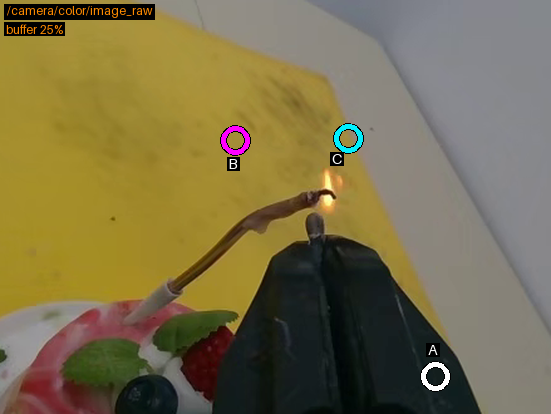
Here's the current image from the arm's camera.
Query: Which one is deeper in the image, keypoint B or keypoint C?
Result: Depth comparison of keypoint C and keypoint B: the farther is keypoint C.
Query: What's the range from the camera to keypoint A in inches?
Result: The camera is separated from keypoint A by 2.5 inches.
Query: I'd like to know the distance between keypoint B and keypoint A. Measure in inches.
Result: The vector from keypoint B to keypoint A has a length of 12.1 inches.
